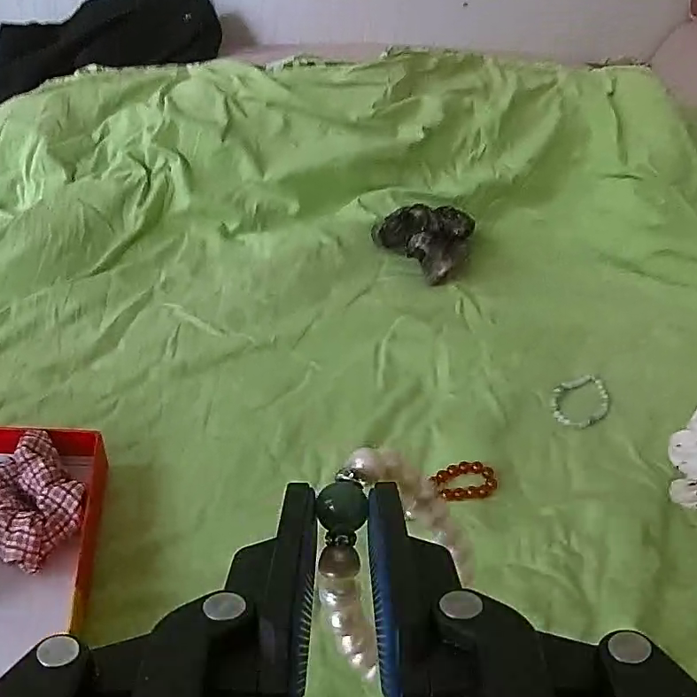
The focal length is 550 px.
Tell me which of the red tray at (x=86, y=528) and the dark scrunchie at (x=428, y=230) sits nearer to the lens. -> The red tray is closer.
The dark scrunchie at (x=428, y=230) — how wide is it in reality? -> Just about 8.1 centimetres.
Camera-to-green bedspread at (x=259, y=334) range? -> About 44.9 centimetres.
